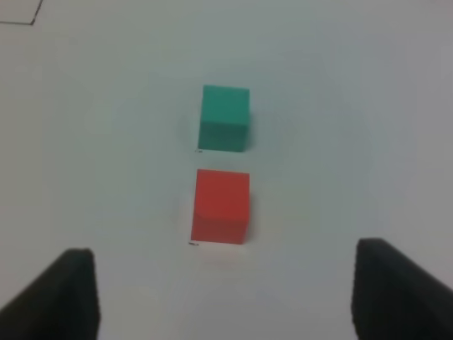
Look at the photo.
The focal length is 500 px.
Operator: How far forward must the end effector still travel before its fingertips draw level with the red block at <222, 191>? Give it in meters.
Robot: 0.231 meters from the fingertips.
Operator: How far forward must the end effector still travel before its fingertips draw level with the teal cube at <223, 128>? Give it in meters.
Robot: 0.291 meters from the fingertips.
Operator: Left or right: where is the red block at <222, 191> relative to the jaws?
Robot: Right, judging by the image.
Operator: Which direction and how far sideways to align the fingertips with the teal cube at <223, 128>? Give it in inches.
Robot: 0.6 inches right to line up with the teal cube at <223, 128>.
